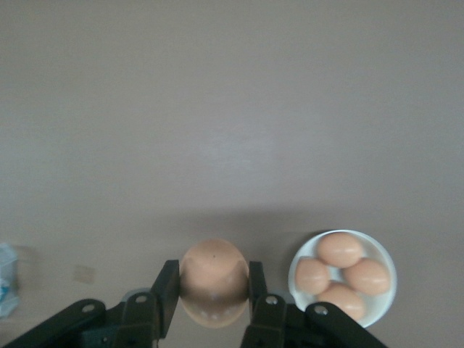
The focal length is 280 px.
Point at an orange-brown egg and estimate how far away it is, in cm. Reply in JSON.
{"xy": [213, 279], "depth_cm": 15.8}
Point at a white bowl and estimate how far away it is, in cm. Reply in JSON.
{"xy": [385, 261], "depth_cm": 33.0}
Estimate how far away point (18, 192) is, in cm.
39.9
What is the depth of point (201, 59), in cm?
38.6
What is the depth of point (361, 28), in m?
0.373
